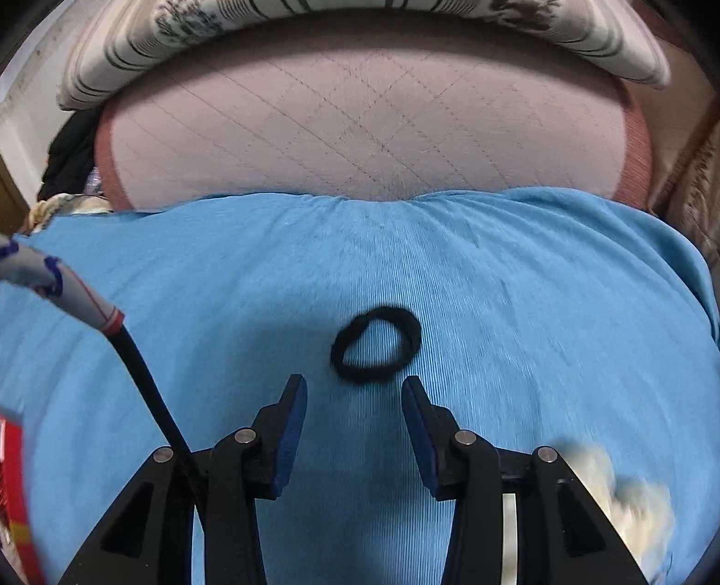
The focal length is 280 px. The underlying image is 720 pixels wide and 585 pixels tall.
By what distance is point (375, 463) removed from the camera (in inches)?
4.49

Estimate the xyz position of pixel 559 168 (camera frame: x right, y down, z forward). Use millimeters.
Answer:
(206, -132, 220)

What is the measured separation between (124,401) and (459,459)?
197 mm

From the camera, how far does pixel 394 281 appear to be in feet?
0.588

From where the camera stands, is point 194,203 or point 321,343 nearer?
point 321,343

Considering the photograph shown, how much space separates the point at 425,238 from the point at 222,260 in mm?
155

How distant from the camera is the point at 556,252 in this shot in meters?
0.191

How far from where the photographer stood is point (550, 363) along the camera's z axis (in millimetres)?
137

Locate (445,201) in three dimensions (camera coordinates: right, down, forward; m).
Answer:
(0.079, -0.085, 0.245)

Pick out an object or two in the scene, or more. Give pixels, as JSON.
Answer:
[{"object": "black elastic hair ring", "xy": [375, 344]}]

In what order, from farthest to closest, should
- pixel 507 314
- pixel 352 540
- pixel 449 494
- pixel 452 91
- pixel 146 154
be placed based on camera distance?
pixel 146 154 > pixel 452 91 > pixel 507 314 > pixel 352 540 > pixel 449 494

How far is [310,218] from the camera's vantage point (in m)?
0.227

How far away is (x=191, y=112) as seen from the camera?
209 millimetres

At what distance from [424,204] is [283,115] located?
15.5 cm

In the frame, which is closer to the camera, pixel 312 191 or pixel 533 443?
pixel 533 443

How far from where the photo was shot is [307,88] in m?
0.200

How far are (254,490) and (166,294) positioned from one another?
0.179 metres

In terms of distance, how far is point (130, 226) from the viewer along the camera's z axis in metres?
0.246
